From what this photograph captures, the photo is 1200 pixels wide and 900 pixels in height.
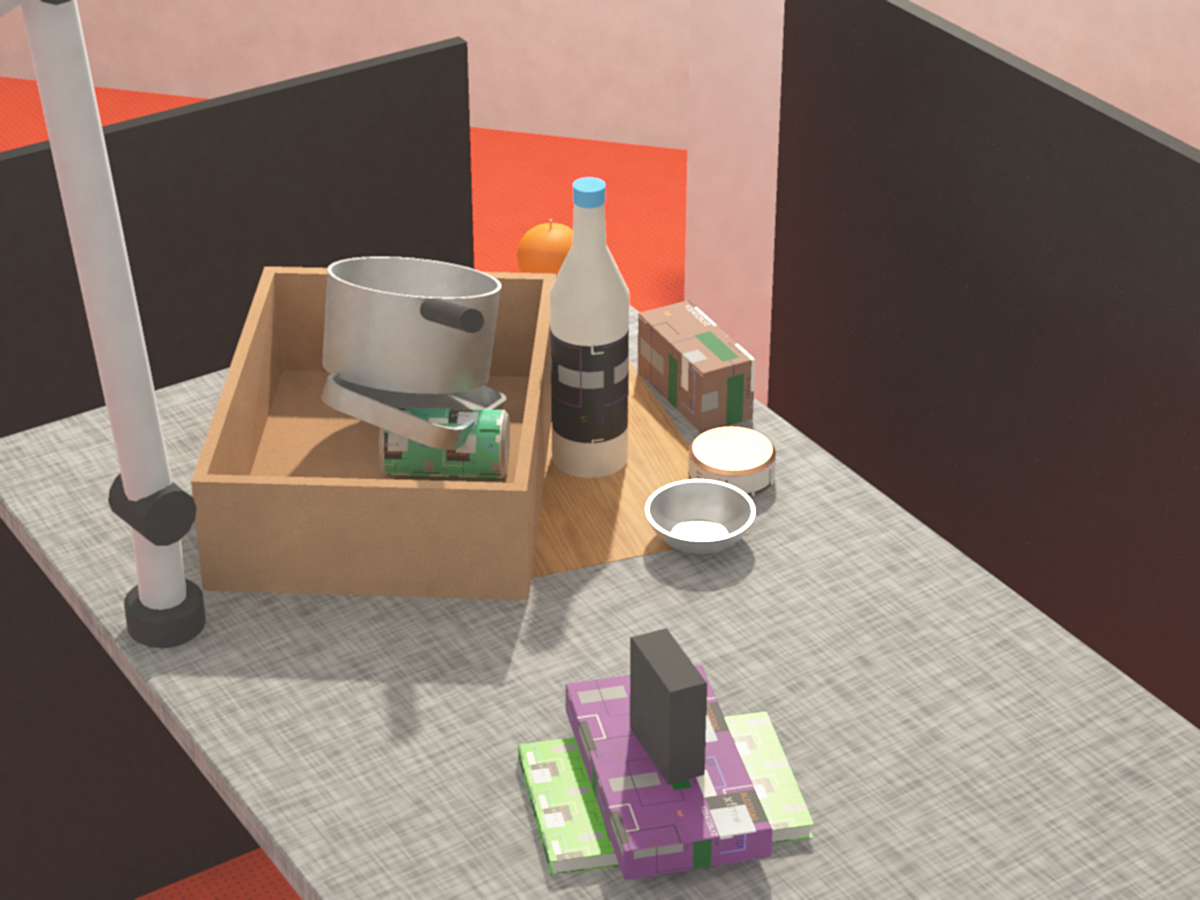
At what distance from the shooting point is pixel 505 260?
468.2 centimetres

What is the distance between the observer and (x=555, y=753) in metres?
2.049

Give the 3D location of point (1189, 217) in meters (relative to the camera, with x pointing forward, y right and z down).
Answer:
(2.351, 0.561, -0.221)

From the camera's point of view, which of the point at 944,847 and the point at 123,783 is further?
the point at 123,783

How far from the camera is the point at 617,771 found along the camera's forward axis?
1.983 meters

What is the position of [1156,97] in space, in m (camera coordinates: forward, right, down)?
(4.778, 1.077, -0.682)

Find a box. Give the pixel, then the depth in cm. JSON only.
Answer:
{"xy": [696, 366], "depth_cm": 246.6}

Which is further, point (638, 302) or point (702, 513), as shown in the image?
point (638, 302)

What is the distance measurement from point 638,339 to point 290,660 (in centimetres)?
58.5

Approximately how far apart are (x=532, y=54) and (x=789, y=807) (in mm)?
3264

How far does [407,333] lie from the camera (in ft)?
7.699

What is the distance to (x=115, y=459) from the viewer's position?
2.454 m

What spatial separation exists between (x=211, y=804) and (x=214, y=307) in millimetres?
723

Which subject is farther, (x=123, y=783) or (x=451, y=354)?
(x=123, y=783)

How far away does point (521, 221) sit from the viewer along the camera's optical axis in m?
4.816

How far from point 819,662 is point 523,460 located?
0.322 metres

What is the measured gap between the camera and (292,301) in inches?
100.16

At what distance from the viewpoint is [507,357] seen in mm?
2567
